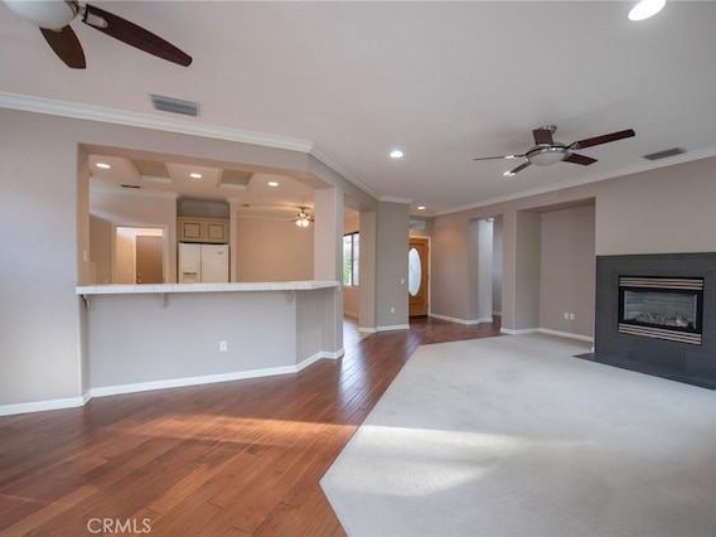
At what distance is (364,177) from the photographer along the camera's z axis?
5177 mm

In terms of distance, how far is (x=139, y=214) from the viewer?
19.3 ft

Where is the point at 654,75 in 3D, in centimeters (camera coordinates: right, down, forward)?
(215, -140, 248)

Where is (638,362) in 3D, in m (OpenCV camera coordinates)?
(3.76, 1.27, 4.60)

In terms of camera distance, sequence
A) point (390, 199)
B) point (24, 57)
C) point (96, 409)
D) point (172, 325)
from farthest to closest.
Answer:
point (390, 199) → point (172, 325) → point (96, 409) → point (24, 57)

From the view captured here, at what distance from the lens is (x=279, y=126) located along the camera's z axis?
3248 millimetres

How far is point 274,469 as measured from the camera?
206 cm

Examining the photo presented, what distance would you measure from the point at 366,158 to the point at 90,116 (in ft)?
9.45

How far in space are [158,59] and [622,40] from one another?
117 inches

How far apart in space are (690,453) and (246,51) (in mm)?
4031

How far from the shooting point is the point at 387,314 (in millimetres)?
6772

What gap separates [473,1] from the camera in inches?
68.9

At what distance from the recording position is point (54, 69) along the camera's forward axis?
2.31 meters

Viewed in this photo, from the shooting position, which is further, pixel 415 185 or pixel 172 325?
pixel 415 185

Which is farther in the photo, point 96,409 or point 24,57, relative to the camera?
point 96,409

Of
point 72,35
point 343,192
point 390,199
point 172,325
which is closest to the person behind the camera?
point 72,35

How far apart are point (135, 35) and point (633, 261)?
19.1 feet

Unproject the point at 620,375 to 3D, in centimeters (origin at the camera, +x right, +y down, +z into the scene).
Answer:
(314, 128, 408)

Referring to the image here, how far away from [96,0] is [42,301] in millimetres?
2416

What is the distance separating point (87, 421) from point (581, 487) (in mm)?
3552

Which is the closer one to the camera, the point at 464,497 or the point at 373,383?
the point at 464,497

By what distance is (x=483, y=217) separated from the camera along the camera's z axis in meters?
7.17

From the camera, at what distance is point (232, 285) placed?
3.38 metres
